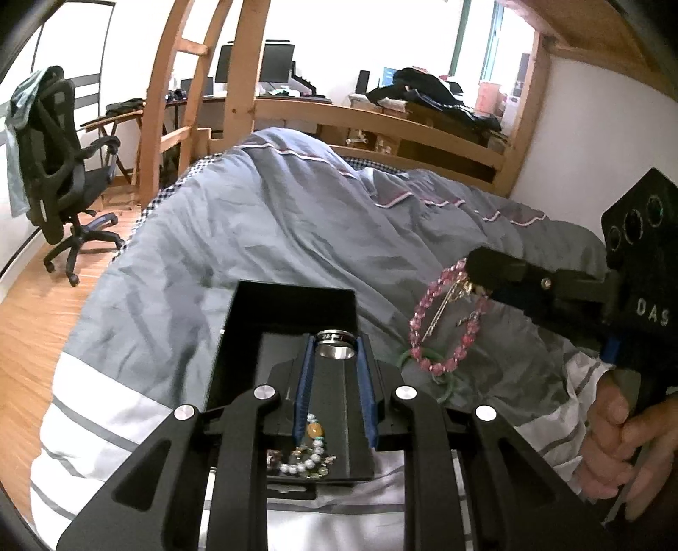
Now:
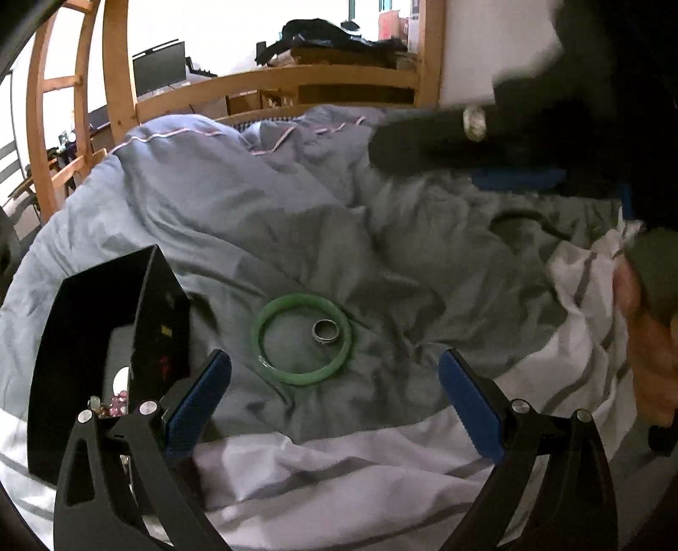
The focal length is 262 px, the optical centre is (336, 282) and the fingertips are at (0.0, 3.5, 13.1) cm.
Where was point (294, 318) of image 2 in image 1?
[420, 362]
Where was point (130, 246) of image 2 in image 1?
[287, 264]
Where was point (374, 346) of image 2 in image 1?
[464, 391]
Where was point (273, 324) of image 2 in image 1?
[407, 363]
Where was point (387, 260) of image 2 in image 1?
[478, 338]
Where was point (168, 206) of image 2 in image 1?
[323, 240]
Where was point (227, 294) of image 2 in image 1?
[379, 336]
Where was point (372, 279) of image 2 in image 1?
[469, 350]
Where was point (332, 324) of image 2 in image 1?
[444, 373]
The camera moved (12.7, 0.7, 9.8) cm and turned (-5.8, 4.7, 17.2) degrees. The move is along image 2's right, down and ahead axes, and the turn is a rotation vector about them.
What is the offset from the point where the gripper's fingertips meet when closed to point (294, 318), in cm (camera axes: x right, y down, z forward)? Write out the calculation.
In image 1: (420, 362)
Lens distortion: too large to triangulate
Depth by eye ≈ 20.2 cm
Right of the camera = (x - centre x) × depth / focal length = (294 - 336) × 20.2 / 262 = -3.2 cm
Down from the camera = (y - centre y) × depth / focal length = (318 - 282) × 20.2 / 262 = 2.8 cm
Offset = (right, down, depth) - fingertips = (-3.2, 2.8, 20.2) - (0.0, 3.5, 13.1) = (-3.2, -0.7, 7.1) cm
Between the fingers? no
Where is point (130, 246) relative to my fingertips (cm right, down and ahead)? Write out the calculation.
In image 1: (287, 264)
Lens distortion: too large to triangulate
Depth by eye ≈ 22.0 cm
Right of the camera ≈ -22.6 cm
Down from the camera ≈ -4.0 cm
Offset = (right, down, depth) - fingertips = (-22.6, -4.0, 22.0) - (0.0, 3.5, 13.1) = (-22.6, -7.5, 8.9) cm
Between the fingers? no
